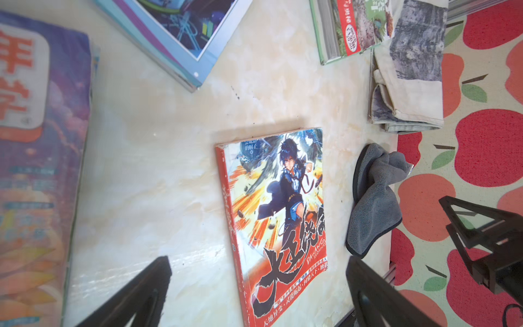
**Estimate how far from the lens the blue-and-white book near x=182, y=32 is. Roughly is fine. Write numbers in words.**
Fifteen centimetres

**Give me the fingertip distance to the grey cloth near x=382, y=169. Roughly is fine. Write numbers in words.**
Thirty-seven centimetres

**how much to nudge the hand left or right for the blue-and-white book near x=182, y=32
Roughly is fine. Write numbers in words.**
Six centimetres left

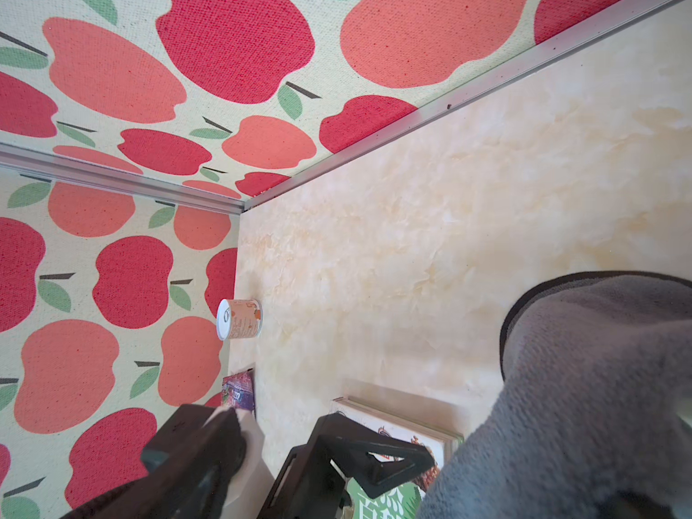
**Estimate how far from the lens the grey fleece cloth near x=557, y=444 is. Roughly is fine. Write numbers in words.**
Eight centimetres

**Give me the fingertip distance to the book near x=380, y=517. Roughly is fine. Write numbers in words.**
Thirty centimetres

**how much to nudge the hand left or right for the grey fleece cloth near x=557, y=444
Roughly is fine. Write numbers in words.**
Five centimetres right

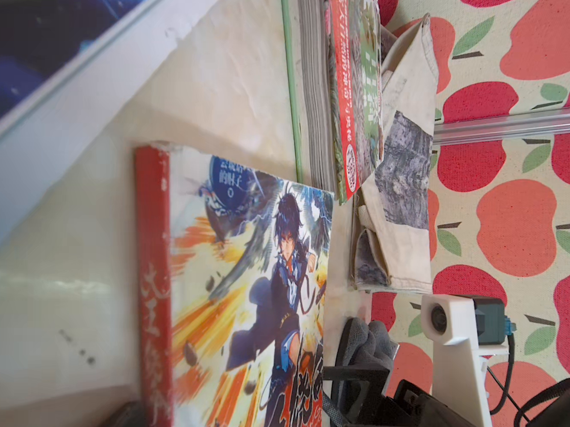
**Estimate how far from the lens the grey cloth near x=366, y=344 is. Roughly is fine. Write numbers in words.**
Thirty-nine centimetres

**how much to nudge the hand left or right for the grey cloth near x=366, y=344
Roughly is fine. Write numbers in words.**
Eleven centimetres right

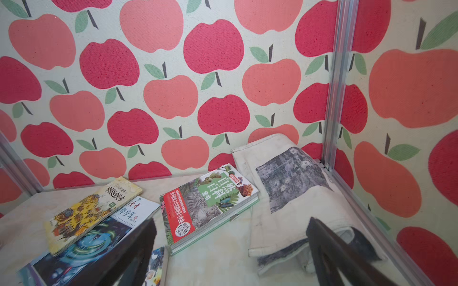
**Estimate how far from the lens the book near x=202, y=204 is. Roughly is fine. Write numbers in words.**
Forty-four centimetres

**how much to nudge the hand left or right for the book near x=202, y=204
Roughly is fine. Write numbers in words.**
Seven centimetres left

